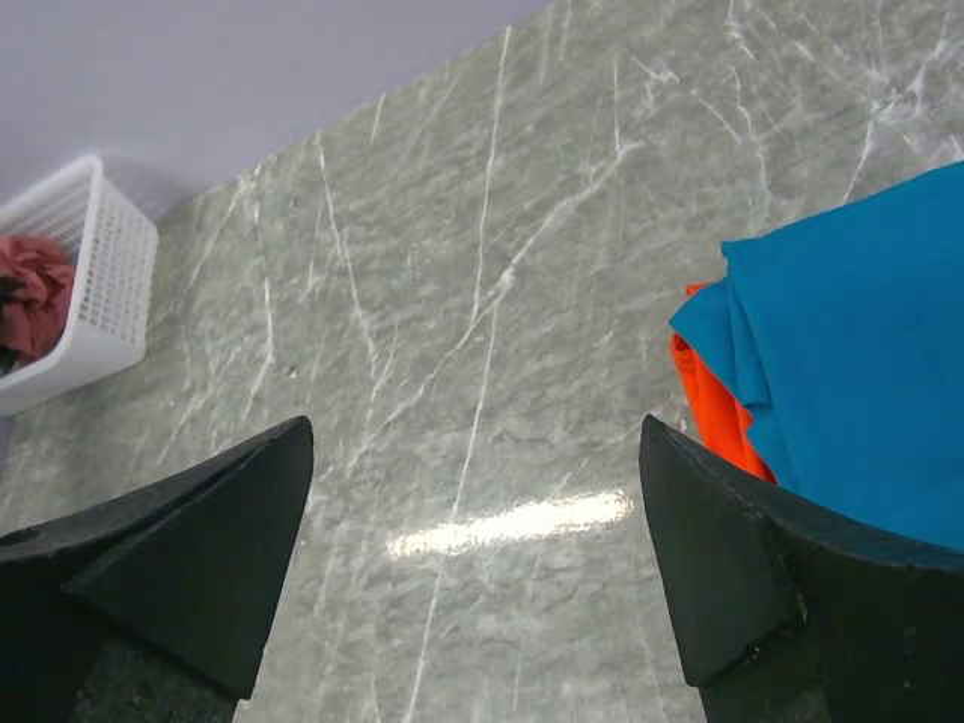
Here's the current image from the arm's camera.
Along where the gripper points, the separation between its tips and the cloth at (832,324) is 12.4 centimetres.
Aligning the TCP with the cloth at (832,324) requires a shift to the right.
